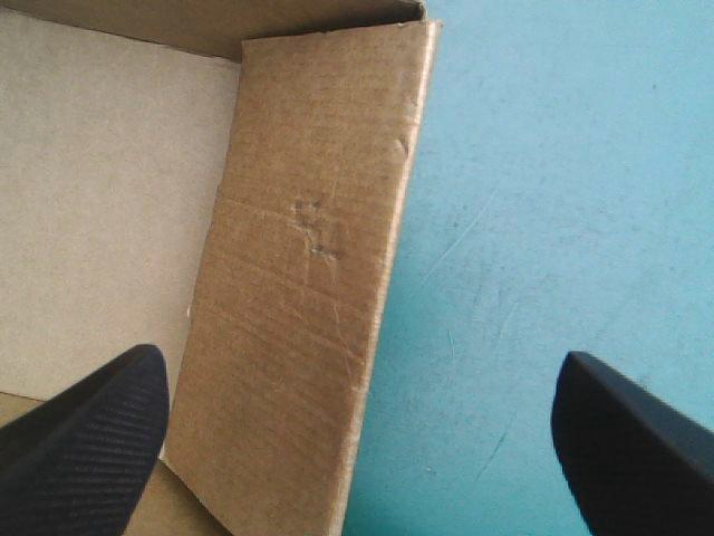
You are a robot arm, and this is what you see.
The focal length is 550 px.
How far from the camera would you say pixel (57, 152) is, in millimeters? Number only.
265
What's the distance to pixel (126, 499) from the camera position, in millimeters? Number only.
104
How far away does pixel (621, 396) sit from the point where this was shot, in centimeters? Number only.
9.7
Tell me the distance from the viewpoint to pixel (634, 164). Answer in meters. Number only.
0.270
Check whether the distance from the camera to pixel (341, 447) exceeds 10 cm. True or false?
true
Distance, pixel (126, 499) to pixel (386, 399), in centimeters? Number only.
17.5
